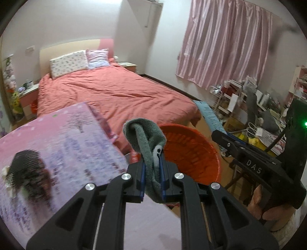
Judging by depth only, is the surface at x=121, y=67 nearer to the viewer than the pink floral cloth at pixel x=63, y=138?
Options: Yes | No
Answer: No
Judging by depth only, is the surface at x=110, y=142 nearer to the viewer than the grey-green sock at pixel x=145, y=138?
Options: Yes | No
Answer: No
Judging by depth only, is the surface at x=104, y=89 nearer to the viewer than the orange basket at pixel x=194, y=153?
Options: Yes | No
Answer: No
